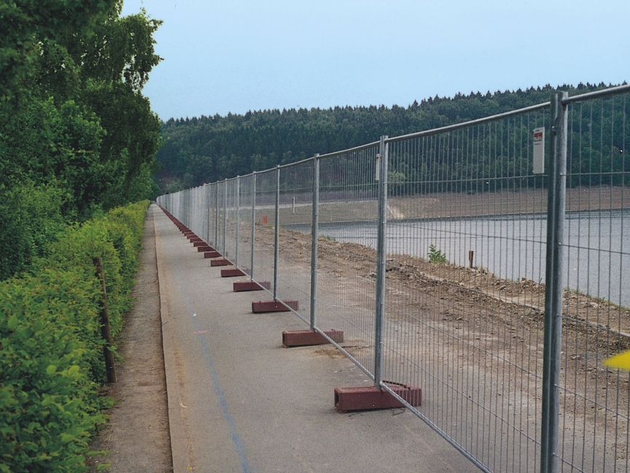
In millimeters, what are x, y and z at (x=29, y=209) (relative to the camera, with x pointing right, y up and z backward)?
(-4736, 441, -12240)

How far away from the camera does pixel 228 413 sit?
623cm

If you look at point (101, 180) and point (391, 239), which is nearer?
point (391, 239)

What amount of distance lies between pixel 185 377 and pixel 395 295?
278 cm

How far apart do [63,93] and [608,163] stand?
34.5 feet

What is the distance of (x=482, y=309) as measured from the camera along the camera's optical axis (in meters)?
4.46

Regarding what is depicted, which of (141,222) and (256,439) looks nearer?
(256,439)

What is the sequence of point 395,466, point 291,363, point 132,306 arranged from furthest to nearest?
point 132,306
point 291,363
point 395,466

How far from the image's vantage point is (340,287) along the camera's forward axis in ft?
25.1

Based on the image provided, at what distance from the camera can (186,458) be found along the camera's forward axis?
17.0 ft

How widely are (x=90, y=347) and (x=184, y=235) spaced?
31.2 m

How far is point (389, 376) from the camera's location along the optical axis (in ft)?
20.1

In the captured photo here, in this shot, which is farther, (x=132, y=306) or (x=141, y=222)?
(x=141, y=222)

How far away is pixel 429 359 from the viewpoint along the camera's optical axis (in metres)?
5.32

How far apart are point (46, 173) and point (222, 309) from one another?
24.6 ft

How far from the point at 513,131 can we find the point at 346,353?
387cm

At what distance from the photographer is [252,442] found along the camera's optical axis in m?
5.48

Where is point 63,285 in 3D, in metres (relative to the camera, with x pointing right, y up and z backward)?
(-1.89, -0.37, -5.55)

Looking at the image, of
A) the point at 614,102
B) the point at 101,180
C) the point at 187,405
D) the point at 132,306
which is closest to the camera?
the point at 614,102

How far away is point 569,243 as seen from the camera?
3.42 metres

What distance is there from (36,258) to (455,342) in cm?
480

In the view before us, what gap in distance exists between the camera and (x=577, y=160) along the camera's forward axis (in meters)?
3.35

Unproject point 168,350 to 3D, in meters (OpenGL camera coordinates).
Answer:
(-1.76, -1.37, -8.87)
